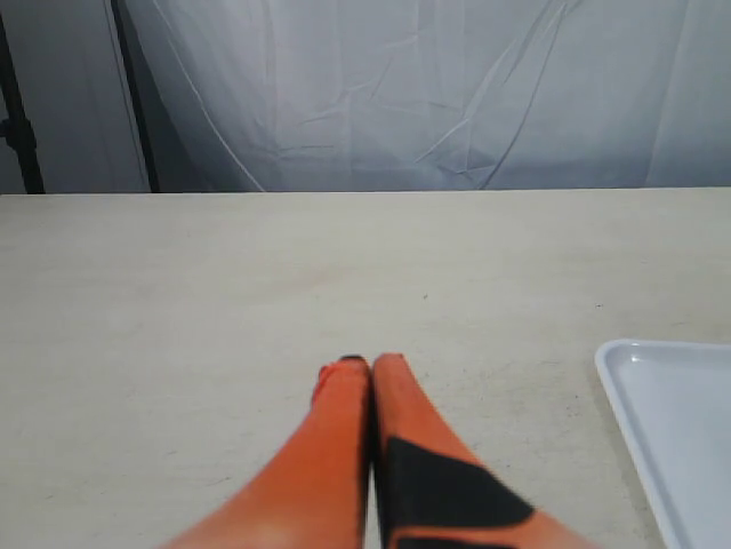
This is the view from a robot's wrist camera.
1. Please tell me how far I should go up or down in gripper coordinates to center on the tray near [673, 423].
down: 0.169m
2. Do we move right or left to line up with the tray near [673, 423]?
right
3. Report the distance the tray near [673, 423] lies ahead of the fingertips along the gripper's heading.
around 0.211m
